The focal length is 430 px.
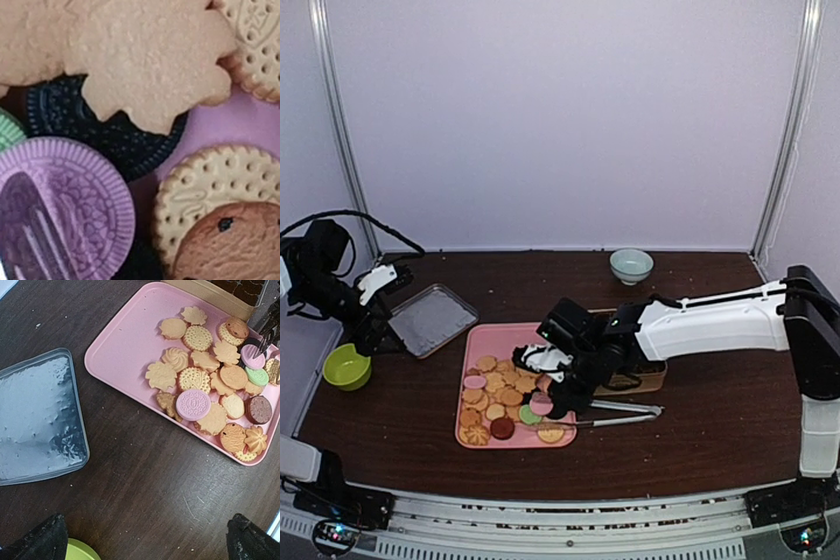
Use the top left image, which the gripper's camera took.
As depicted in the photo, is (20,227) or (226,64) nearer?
(20,227)

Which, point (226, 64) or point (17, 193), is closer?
point (17, 193)

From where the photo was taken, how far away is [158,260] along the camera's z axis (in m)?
0.12

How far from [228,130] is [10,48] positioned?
70mm

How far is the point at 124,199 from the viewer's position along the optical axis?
0.11 m

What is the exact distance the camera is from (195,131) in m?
0.13

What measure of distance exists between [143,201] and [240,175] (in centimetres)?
3.0

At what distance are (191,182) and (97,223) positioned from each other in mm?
30

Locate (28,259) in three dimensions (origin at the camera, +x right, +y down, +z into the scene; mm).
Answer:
(-27, 30, 102)

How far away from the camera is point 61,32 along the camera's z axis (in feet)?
0.36

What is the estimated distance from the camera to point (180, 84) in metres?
0.11

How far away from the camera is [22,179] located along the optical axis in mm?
106

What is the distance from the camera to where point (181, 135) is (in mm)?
131

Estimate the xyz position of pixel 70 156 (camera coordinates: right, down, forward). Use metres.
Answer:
(-0.018, 0.004, 0.109)

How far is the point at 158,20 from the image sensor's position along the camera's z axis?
0.10 metres

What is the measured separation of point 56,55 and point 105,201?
1.59 inches

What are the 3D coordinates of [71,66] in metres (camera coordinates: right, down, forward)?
(-0.016, -0.018, 0.101)

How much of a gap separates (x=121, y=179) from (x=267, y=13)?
0.221ft

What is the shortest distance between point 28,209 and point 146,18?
0.06m

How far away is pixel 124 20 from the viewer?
0.10 metres
